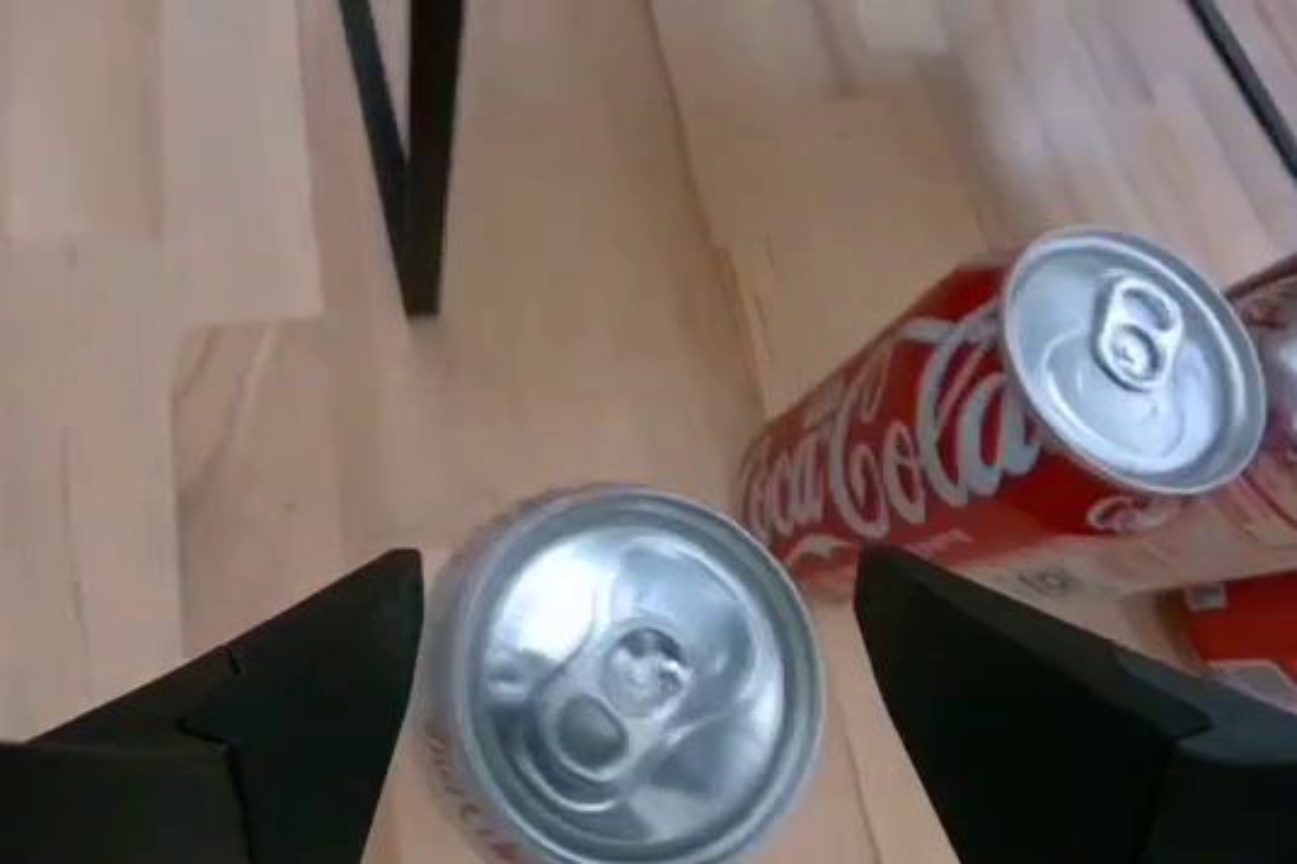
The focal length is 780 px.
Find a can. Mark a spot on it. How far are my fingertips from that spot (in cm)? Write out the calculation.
Where the fingertips would meet: at (650, 572), depth ≈ 10.9 cm
Can: at (1046, 407), depth ≈ 14.0 cm
Ahead = object depth − fingertip depth = 14.0 − 10.9 = 3.1 cm
Right of the fingertips ≈ 7.5 cm
Down from the fingertips ≈ -2.4 cm
Straight-line distance = √(ahead² + right² + down²) = √(3.1² + 7.5² + (-2.4)²) = 8.5 cm
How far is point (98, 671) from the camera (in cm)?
20.3
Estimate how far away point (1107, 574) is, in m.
0.226
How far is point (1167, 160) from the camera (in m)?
0.342
